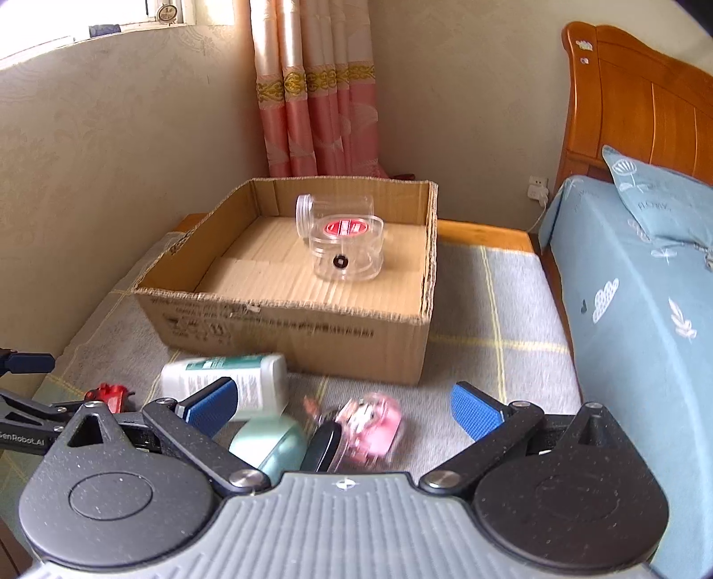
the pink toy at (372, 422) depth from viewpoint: 8.4 inches.
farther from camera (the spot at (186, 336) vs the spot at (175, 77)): The spot at (175, 77).
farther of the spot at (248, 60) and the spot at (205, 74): The spot at (248, 60).
